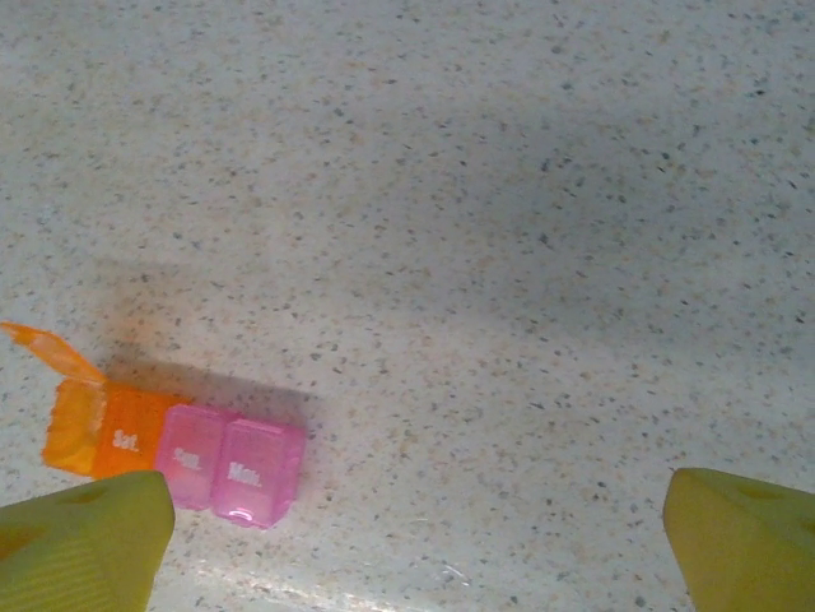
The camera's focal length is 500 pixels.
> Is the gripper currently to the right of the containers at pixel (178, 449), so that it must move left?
Yep.
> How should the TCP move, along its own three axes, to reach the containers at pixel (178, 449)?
Left by 3.8 inches, down by 2.7 inches and forward by 3.5 inches.
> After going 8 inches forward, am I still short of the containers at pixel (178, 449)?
Nope.
